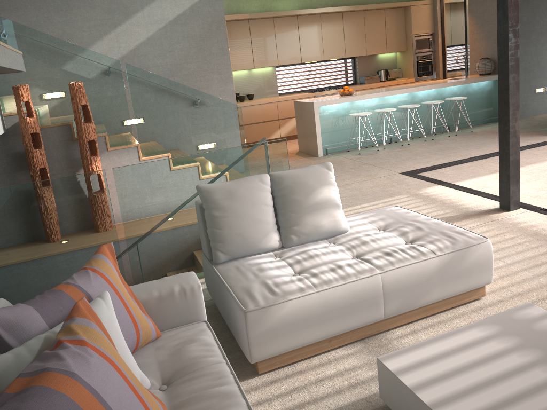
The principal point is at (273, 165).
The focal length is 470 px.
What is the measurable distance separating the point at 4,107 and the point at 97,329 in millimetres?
4189

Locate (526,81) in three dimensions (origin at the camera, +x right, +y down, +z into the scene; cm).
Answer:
(488, -162, 912)

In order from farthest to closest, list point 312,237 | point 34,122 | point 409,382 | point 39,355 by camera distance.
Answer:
point 34,122
point 312,237
point 409,382
point 39,355

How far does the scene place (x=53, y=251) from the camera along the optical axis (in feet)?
10.7

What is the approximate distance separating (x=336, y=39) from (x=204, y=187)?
25.7 feet

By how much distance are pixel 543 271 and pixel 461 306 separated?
2.47 feet

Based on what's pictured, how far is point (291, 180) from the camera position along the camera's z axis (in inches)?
122

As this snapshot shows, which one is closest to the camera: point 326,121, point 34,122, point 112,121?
point 34,122

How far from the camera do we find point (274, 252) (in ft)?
9.97

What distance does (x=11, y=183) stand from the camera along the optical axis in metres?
4.93

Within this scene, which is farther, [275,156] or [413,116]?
[413,116]

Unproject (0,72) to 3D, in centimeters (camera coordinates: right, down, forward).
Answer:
(-251, -86, 434)

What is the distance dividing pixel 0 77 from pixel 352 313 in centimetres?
429

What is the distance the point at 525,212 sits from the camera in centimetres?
429

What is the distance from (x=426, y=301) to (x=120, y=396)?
1.88 metres

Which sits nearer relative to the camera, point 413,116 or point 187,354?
point 187,354

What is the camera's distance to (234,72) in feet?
32.0

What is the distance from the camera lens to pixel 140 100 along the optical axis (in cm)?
534

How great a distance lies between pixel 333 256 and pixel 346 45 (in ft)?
26.4

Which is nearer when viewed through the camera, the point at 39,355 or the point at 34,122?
the point at 39,355

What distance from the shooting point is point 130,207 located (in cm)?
340

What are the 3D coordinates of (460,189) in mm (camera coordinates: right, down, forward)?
(2045, 261, 5170)

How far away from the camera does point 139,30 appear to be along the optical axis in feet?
21.2
